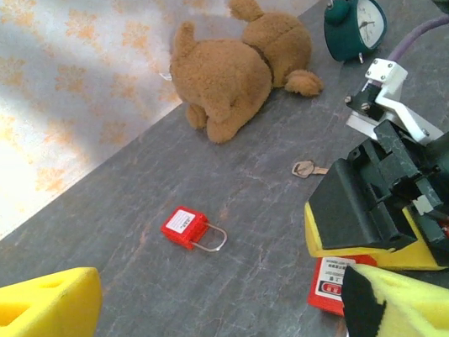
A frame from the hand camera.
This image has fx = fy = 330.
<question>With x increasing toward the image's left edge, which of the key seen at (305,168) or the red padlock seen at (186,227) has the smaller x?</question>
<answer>the key</answer>
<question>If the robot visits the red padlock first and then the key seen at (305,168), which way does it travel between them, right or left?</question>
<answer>right</answer>
